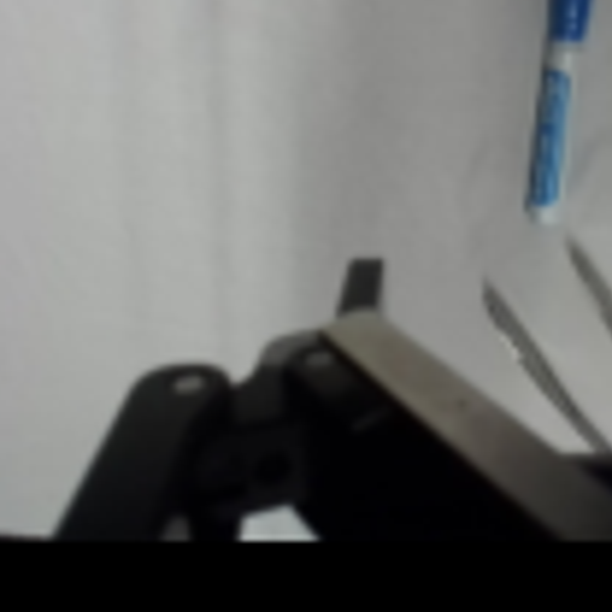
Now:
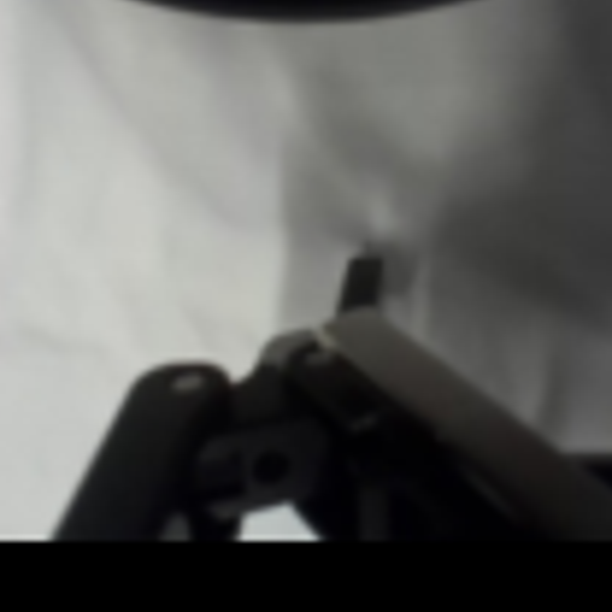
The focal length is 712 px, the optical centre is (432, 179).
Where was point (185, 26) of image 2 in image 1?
out of view
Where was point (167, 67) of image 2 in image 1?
out of view
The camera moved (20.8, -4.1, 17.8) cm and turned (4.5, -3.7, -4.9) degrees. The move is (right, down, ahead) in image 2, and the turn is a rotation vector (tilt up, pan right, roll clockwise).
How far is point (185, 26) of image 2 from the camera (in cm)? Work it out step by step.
Match in image 1: out of view, so can't triangulate
Depth by eye ≈ 15.3 cm
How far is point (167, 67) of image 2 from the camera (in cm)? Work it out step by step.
Match in image 1: out of view, so can't triangulate
Depth by eye ≈ 15.6 cm
